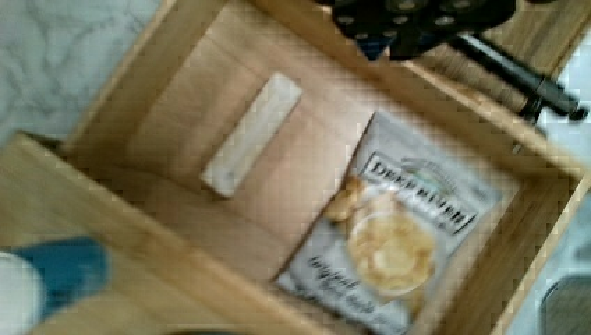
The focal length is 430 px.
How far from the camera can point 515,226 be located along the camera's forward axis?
1.227 ft

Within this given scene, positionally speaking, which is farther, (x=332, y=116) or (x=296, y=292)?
(x=332, y=116)

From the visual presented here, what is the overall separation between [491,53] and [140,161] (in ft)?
1.05

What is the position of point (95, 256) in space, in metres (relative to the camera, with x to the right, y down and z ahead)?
(-0.134, 0.060, 0.280)

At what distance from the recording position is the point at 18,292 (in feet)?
0.69

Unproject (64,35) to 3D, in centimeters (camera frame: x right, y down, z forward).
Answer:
(-23.9, -12.8, 43.5)

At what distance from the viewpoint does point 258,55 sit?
410 millimetres

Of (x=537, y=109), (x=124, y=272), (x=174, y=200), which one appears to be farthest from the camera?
(x=174, y=200)

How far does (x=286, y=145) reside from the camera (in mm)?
405

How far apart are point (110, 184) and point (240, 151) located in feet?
0.42

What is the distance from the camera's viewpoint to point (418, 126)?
0.40m

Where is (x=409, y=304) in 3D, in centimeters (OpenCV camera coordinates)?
(8.9, 11.8, 36.0)

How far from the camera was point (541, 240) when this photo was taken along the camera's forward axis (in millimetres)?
329

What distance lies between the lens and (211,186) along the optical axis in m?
0.37

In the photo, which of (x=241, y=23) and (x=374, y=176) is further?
(x=241, y=23)

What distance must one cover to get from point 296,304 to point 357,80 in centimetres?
21.4

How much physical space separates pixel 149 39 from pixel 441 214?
10.69 inches

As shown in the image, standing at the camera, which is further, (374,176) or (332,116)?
(332,116)

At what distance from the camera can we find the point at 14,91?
42.9 cm

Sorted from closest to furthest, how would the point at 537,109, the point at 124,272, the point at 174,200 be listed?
the point at 124,272, the point at 537,109, the point at 174,200

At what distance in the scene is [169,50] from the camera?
36.3cm

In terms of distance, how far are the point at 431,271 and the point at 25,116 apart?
41.3 cm

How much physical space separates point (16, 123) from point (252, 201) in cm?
25.1
